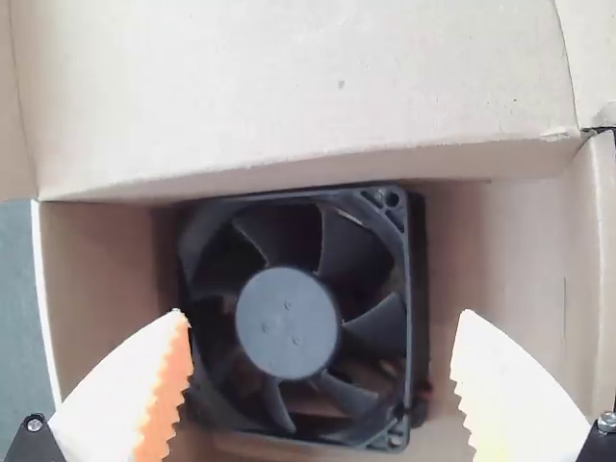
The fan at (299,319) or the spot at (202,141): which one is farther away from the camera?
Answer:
The more distant is the fan at (299,319).
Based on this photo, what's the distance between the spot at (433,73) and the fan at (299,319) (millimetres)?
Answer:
Somewhere around 104 mm.
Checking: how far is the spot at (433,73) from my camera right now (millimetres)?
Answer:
It's roughly 106 mm from the lens.
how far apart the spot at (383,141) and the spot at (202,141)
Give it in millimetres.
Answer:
Straight line: 46 mm.
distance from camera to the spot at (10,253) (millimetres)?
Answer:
308 mm, roughly.
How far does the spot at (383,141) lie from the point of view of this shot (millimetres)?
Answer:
Around 113 mm.
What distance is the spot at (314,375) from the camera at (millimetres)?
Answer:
Roughly 186 mm from the viewpoint.
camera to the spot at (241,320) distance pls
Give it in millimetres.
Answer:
The spot at (241,320) sits about 193 mm away.
